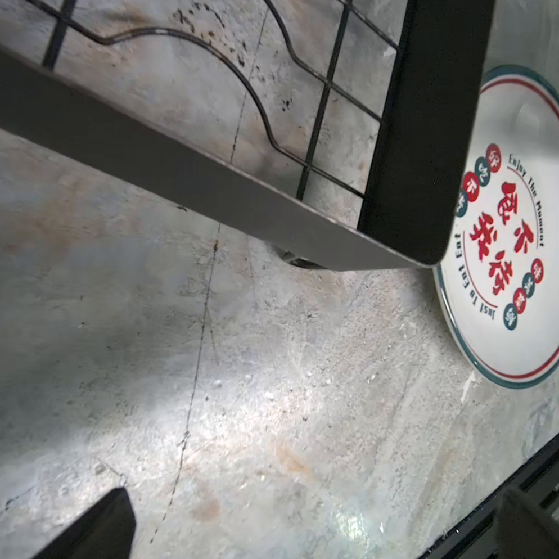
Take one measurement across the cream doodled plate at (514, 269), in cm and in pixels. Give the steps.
Actual size ~ 21.3 cm
Edge pixels: (487, 378), (557, 97)
Apparent size = sqrt((557 - 487)**2 + (378 - 97)**2) = 290 px
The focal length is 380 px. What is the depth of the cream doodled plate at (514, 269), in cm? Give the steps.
Distance = focal length * actual size / apparent size = 380 * 21.3 / 290 = 27.9 cm
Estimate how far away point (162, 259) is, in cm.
15.0
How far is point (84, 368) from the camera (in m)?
0.14
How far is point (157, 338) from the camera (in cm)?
15.0
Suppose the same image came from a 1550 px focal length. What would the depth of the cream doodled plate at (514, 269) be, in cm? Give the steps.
Distance = focal length * actual size / apparent size = 1550 * 21.3 / 290 = 113.8 cm
